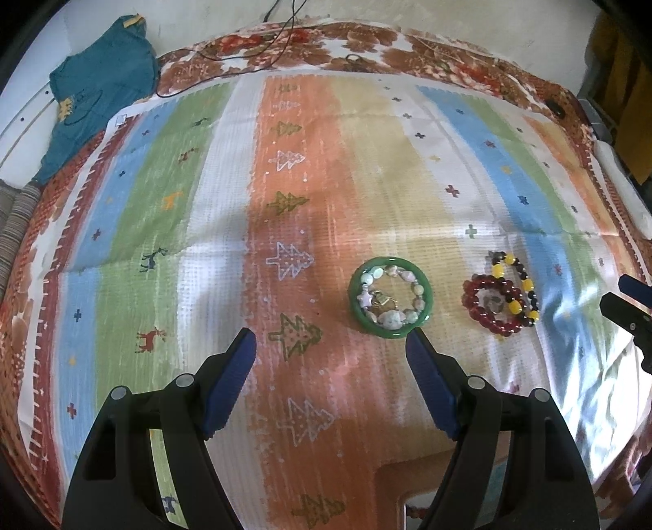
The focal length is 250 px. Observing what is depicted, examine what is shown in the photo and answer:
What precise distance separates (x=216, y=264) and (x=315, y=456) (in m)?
0.184

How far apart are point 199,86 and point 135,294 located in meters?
0.474

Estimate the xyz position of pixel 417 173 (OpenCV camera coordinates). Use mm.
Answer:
(106, -117, 277)

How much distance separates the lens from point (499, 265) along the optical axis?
214 mm

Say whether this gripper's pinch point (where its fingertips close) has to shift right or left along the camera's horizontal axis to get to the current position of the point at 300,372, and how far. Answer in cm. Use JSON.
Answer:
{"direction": "left", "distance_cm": 2.2}

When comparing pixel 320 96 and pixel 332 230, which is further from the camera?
pixel 320 96

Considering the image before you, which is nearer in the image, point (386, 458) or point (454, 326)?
point (386, 458)

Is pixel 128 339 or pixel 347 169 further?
pixel 347 169

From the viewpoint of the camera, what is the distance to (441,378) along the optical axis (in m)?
0.077

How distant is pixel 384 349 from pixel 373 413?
0.053 m

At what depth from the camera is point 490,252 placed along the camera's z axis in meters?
0.233

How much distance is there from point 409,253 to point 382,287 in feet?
0.148

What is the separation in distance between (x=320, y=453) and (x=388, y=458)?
54 mm

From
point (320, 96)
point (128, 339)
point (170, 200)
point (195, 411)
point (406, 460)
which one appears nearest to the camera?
point (195, 411)

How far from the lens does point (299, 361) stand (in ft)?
0.606

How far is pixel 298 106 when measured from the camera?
0.333 metres

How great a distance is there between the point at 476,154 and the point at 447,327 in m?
0.285

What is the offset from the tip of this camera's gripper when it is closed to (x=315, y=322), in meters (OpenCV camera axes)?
(-0.012, 0.009, 0.070)

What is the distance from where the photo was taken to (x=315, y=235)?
235 mm

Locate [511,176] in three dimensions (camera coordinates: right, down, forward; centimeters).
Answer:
(28.6, -14.7, 30.0)

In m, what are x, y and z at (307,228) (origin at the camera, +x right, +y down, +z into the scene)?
(-0.022, -0.039, 0.237)

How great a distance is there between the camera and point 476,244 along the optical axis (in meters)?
0.237

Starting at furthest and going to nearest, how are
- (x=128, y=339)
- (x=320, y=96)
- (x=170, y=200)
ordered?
(x=320, y=96), (x=170, y=200), (x=128, y=339)

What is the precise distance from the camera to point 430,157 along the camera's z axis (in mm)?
293

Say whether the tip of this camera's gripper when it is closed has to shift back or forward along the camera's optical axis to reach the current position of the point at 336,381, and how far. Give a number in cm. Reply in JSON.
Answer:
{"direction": "forward", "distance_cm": 4.9}

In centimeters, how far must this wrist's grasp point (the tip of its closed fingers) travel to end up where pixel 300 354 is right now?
6.9

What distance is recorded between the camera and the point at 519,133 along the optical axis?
0.387 meters
